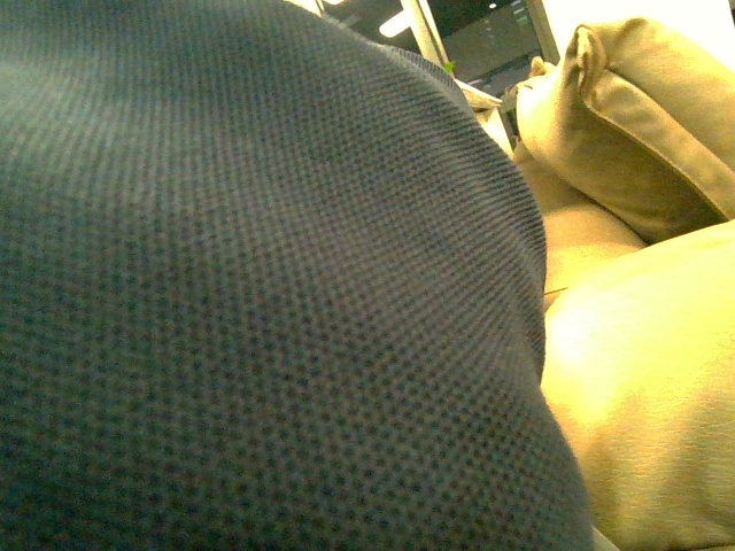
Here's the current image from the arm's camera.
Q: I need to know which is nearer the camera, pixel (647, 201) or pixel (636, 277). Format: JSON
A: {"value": "pixel (636, 277)"}
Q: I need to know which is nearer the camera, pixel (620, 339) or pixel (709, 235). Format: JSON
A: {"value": "pixel (620, 339)"}
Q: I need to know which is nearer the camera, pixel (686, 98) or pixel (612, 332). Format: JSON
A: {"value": "pixel (612, 332)"}
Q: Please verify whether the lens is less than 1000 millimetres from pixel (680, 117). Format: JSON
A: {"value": true}
